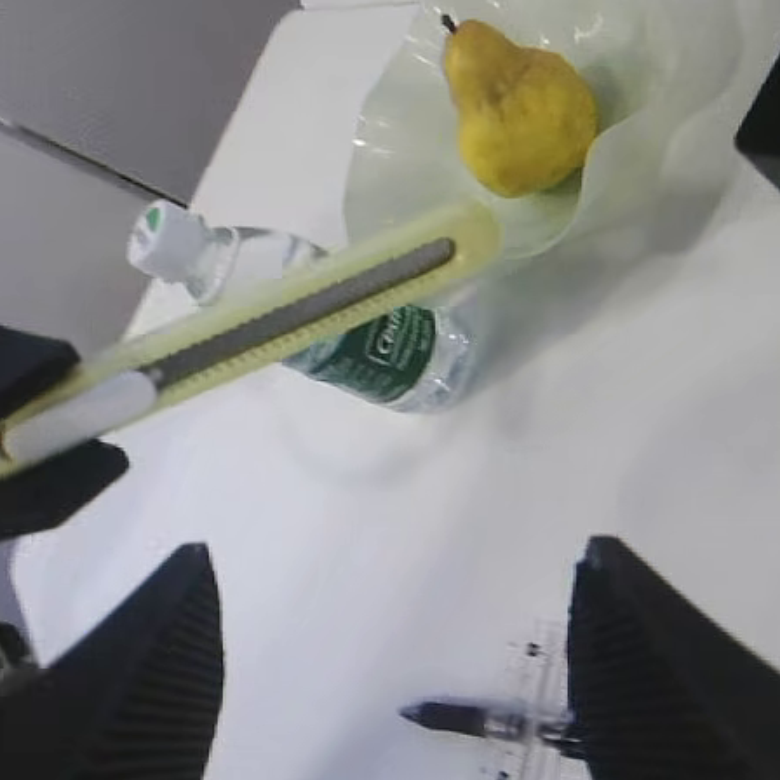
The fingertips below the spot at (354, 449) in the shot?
Yes.

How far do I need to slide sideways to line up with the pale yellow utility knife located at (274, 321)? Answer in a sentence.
I'd say 22 millimetres left.

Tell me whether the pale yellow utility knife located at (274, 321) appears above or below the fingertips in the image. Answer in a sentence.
The pale yellow utility knife located at (274, 321) appears above the fingertips in the image.

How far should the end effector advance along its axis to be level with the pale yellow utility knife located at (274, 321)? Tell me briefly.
65 millimetres in the pointing direction.

